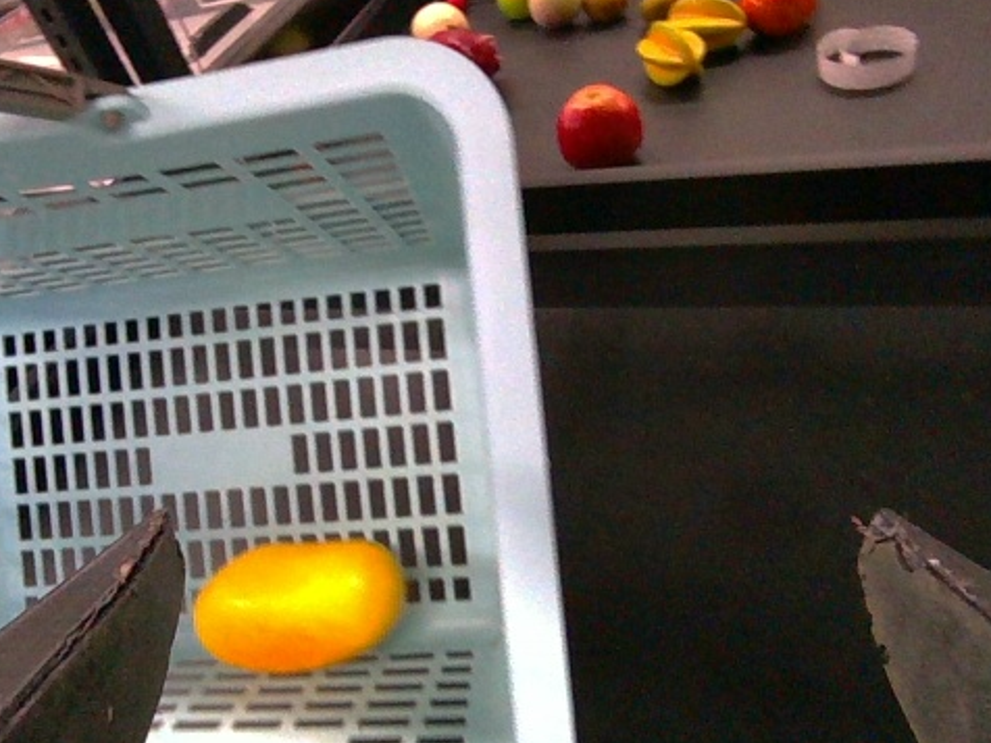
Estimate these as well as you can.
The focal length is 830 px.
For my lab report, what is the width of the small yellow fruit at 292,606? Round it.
Approximately 6 cm
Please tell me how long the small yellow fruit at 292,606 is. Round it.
Approximately 11 cm
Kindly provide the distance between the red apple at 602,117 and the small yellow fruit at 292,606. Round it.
Approximately 66 cm
